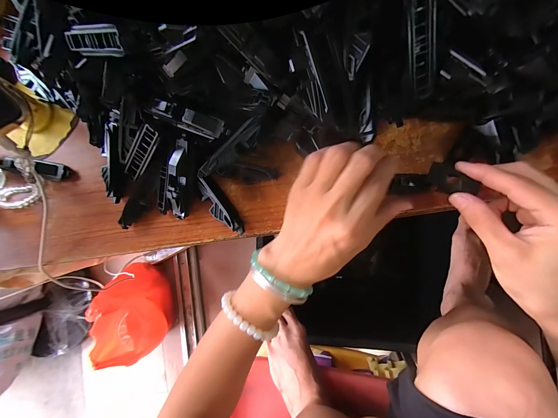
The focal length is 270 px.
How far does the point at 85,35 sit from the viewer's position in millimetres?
210

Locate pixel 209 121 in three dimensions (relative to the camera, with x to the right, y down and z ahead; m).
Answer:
(-0.060, -0.075, 0.228)

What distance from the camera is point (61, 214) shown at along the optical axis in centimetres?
30.2

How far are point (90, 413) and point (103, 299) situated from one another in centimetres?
63.6

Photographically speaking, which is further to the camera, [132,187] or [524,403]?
[132,187]

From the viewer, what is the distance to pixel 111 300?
0.676 meters

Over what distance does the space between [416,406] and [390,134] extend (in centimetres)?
22.4

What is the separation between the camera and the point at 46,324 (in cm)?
90.1

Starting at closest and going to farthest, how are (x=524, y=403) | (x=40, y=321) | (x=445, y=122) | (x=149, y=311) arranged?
(x=524, y=403) < (x=445, y=122) < (x=149, y=311) < (x=40, y=321)

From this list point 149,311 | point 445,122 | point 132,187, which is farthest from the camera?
point 149,311

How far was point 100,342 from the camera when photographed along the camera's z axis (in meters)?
0.731

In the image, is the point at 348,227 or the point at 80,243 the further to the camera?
the point at 80,243

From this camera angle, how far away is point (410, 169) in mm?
251

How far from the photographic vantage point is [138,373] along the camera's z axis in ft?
3.675

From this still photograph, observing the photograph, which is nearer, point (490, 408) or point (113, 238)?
point (490, 408)

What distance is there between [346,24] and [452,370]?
0.259 meters

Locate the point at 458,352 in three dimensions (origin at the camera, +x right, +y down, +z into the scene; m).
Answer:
(0.132, 0.105, 0.195)

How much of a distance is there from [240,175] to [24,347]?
1056 millimetres

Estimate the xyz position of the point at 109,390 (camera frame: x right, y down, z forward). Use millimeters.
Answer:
(-643, 687, 1010)

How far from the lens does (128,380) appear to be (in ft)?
3.544

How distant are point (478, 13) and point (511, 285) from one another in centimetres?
18.9

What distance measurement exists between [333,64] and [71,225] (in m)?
0.316

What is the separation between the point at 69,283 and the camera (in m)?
0.860
